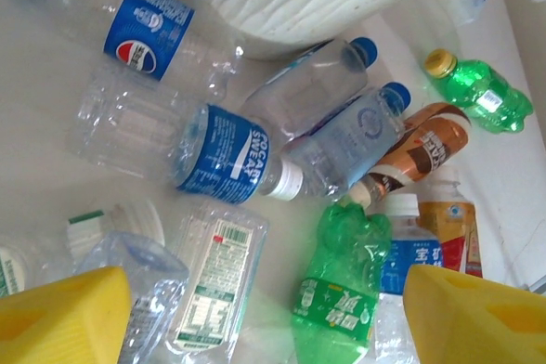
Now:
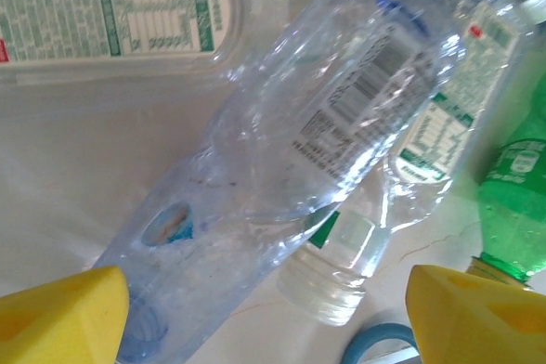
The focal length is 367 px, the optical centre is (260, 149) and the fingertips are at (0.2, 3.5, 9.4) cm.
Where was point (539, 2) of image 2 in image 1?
[281, 189]
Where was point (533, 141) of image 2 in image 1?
[311, 279]
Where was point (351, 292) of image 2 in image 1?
out of view
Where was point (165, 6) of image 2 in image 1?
out of view
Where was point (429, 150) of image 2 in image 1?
[202, 327]
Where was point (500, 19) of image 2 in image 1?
[236, 224]
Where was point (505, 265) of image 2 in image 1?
out of view
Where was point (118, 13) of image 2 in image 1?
out of view
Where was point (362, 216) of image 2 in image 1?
out of view
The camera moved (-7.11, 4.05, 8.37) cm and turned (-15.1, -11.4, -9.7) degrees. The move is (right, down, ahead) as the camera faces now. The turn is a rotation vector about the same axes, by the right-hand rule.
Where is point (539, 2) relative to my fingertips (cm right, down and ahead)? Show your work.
Match in image 1: (281, 189)
Lens distortion: small
Without the rotation = (281, 189) rotated by (15.1, 11.4, 9.7) degrees = (357, 101)
Disparity in x = 357 - 539 = -182 px
Pixels from centre = 357 - 260 = 97 px
Depth = (focal length · move right - pixels from centre · move ahead) / disparity = (367 · (-7.11) - 97 · 8.37) / (-182) = (-2609.37 - 811.89) / (-182) = -3421.26 / (-182) = 18.8 cm
Right of the camera ≈ 14.5 cm
Down from the camera ≈ -7.6 cm
Offset = (right, down, depth) - fingertips = (14.5, -7.6, 18.8) - (0.2, 3.5, 9.4) = (14.3, -11.1, 9.4) cm
Would the fingertips close on that exact spot? no
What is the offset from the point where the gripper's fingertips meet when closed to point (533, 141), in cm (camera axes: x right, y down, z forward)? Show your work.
Match in image 1: (311, 279)
Lens distortion: small
Without the rotation = (311, 279) rotated by (15.1, 11.4, 9.7) degrees = (369, 193)
Disparity in x = 369 - 533 = -164 px
Pixels from centre = 369 - 260 = 109 px
Depth = (focal length · move right - pixels from centre · move ahead) / disparity = (367 · (-7.11) - 109 · 8.37) / (-164) = (-2609.37 - 912.33) / (-164) = -3521.7 / (-164) = 21.5 cm
Right of the camera ≈ 16.2 cm
Down from the camera ≈ -0.4 cm
Offset = (right, down, depth) - fingertips = (16.2, -0.4, 21.5) - (0.2, 3.5, 9.4) = (16.0, -3.9, 12.1) cm
Would the fingertips close on that exact spot? no
